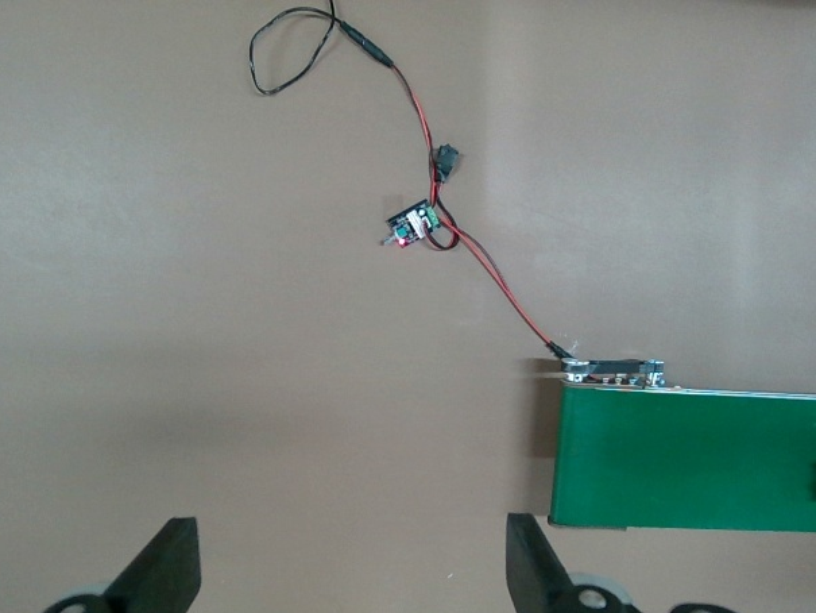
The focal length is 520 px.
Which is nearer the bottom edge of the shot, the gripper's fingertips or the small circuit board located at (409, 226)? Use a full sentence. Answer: The gripper's fingertips are nearer the bottom of the shot than the small circuit board located at (409, 226).
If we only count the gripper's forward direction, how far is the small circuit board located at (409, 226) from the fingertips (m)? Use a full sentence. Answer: Along the gripper's pointing direction, the small circuit board located at (409, 226) lies ahead of the fingertips by 0.418m.
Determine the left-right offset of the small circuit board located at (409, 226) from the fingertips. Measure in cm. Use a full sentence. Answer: The left/right displacement of the small circuit board located at (409, 226) relative to the tool tip is 3.2cm to the right.
